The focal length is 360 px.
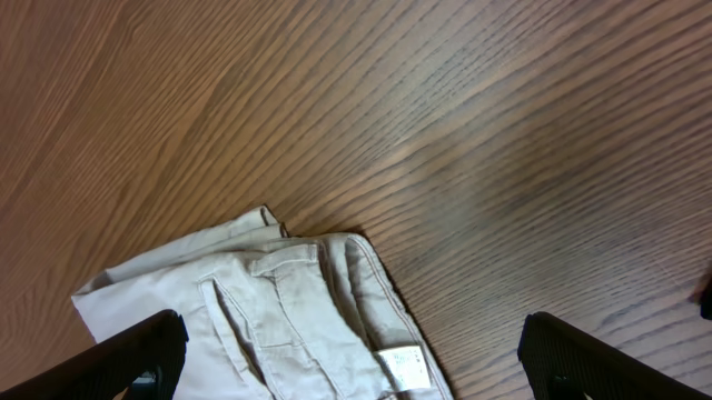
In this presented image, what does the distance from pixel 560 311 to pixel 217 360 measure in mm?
266

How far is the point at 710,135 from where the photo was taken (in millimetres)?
186

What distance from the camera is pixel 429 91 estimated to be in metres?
0.228

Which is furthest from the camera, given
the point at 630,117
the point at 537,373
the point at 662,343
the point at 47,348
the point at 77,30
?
the point at 47,348

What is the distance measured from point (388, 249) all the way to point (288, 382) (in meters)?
0.134

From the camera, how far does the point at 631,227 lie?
20.8 centimetres

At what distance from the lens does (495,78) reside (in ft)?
0.700

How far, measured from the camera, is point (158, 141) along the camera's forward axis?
0.315 metres

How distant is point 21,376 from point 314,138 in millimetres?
588

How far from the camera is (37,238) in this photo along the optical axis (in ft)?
1.364

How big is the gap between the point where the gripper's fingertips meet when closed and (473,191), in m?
0.165

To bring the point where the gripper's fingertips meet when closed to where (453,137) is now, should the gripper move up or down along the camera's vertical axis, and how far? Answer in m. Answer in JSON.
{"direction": "up", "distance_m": 0.074}

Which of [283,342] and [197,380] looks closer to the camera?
[283,342]

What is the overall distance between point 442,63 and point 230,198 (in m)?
0.196

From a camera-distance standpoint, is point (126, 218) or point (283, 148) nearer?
point (283, 148)

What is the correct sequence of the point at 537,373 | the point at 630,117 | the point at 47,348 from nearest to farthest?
the point at 537,373 < the point at 630,117 < the point at 47,348

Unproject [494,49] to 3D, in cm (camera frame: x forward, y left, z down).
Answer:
(21.0, -8.3, -8.7)

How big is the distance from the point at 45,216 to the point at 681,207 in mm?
564

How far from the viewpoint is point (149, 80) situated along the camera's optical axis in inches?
11.88

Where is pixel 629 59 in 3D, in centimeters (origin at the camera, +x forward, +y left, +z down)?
(18.9, -14.6, -7.4)

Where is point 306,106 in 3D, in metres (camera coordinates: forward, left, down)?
(0.259, 0.033, -0.066)

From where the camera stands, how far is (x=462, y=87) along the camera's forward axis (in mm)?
221

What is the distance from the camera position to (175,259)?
13.18 inches

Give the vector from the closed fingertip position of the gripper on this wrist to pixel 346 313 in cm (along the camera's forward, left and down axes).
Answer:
(16.6, 0.4, 4.9)

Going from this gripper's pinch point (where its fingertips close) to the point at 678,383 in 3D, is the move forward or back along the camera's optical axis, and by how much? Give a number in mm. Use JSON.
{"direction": "back", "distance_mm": 36}

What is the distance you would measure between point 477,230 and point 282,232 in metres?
0.150
